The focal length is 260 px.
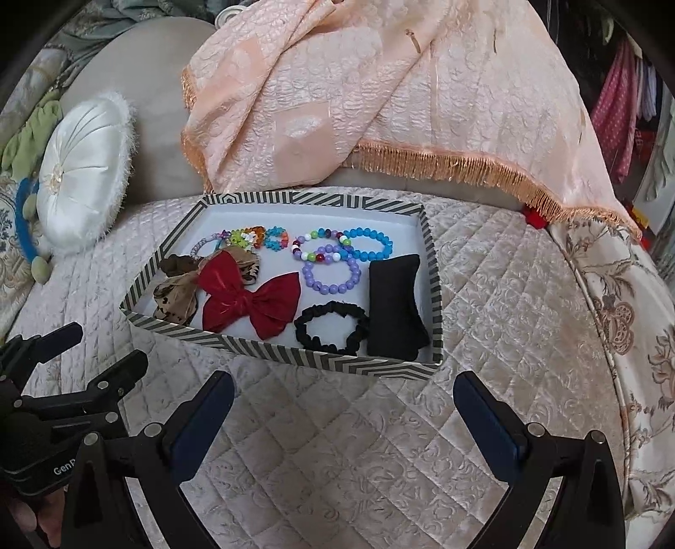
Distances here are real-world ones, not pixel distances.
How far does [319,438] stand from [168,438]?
0.468 feet

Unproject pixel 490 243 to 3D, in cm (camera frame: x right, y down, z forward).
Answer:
(22.2, -8.3, 33.2)

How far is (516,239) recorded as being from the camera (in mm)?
349

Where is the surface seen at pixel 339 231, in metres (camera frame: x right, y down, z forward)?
(-0.001, -0.090, 0.335)

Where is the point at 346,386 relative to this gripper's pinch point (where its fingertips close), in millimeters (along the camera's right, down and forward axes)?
(4, 36, 81)

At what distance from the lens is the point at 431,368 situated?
187 millimetres

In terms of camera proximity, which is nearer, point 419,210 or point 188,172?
point 419,210

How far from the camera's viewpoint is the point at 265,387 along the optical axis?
8.21 inches

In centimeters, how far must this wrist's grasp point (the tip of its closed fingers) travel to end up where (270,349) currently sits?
9.0

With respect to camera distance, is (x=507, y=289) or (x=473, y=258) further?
(x=473, y=258)

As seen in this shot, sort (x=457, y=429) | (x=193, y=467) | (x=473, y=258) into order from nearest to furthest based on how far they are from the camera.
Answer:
(x=193, y=467), (x=457, y=429), (x=473, y=258)

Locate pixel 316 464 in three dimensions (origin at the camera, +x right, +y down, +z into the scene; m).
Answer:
(-0.018, 0.124, 0.167)

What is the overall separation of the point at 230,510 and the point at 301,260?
0.265 metres

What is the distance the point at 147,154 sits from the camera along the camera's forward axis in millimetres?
394

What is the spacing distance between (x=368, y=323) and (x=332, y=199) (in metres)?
0.193

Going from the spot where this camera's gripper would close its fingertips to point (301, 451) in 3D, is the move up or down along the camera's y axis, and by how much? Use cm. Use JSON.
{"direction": "down", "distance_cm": 7.9}

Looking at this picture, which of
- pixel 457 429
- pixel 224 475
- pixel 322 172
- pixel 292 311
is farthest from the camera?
pixel 322 172

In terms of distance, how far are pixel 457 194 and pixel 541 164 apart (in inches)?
7.50

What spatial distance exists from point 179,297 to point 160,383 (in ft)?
0.294

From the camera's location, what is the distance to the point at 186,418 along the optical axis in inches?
2.75

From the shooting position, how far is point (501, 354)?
22.5 centimetres

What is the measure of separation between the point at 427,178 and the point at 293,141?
22.4 cm

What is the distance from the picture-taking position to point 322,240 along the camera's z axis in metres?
0.321

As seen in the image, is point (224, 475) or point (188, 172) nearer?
point (224, 475)

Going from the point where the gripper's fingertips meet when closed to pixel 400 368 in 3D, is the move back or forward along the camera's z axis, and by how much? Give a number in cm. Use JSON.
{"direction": "forward", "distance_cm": 6.2}

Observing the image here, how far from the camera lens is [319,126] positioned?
330 mm

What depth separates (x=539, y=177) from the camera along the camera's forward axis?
13.44 inches
